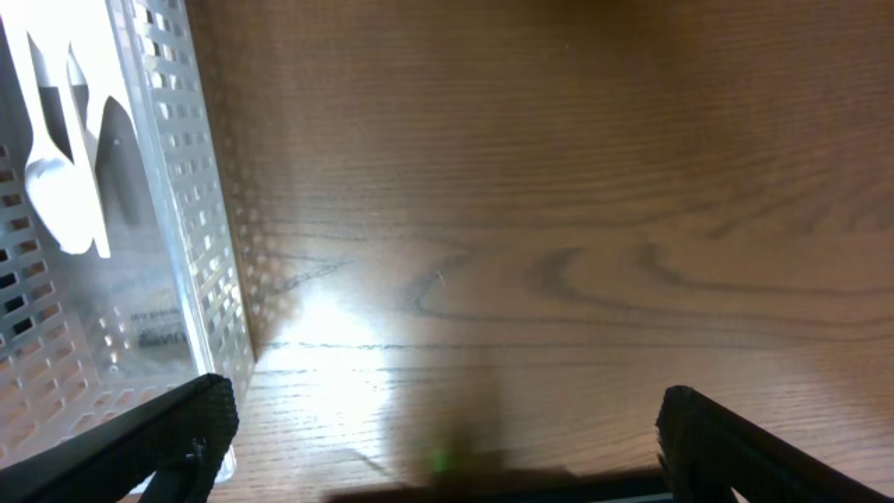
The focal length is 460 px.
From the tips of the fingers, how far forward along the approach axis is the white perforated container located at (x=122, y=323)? I'd say 6.7 in.
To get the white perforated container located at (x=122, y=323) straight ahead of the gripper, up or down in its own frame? Move the gripper down.
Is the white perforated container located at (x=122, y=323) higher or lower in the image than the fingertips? In the image, the white perforated container located at (x=122, y=323) appears higher than the fingertips.
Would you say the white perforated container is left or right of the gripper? Left, no doubt.
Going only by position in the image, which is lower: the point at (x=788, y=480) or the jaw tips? In the image, the point at (x=788, y=480) appears lower than the jaw tips.
